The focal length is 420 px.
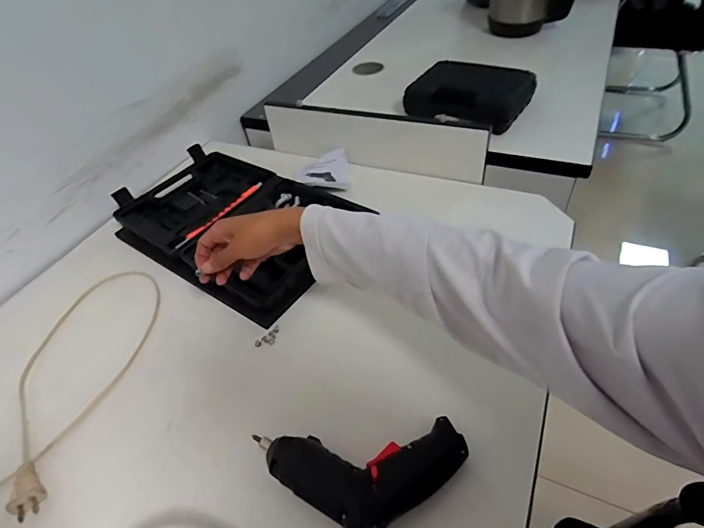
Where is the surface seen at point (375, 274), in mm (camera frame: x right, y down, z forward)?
(22, 10, 405)

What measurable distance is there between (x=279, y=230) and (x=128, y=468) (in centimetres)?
28.6

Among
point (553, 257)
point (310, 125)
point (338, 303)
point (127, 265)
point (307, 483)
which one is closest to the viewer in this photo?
point (553, 257)

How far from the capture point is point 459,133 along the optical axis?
2.093ft

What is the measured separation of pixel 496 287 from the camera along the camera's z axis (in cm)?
33.5

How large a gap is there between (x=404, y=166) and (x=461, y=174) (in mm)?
96

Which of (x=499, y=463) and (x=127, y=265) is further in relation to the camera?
(x=127, y=265)

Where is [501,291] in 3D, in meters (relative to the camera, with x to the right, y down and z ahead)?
(0.117, 0.022, 0.331)

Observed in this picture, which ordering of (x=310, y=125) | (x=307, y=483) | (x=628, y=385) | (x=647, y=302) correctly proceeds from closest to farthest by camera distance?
(x=647, y=302) → (x=628, y=385) → (x=307, y=483) → (x=310, y=125)

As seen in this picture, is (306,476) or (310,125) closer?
(306,476)

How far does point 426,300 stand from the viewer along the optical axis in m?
0.39

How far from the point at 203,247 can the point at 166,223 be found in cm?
19.2

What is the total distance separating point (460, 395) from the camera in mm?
422

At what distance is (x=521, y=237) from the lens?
692 millimetres

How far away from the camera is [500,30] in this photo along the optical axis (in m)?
1.10

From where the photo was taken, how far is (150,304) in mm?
550

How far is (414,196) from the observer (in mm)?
743

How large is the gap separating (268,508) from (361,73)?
0.96 m

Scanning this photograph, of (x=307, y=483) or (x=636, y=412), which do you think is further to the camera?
(x=307, y=483)

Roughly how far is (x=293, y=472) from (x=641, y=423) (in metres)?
0.27

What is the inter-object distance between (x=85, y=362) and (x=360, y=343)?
323mm

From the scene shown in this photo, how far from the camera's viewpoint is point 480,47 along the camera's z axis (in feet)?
3.91

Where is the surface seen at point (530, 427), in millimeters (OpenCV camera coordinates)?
(164, 150, 387)
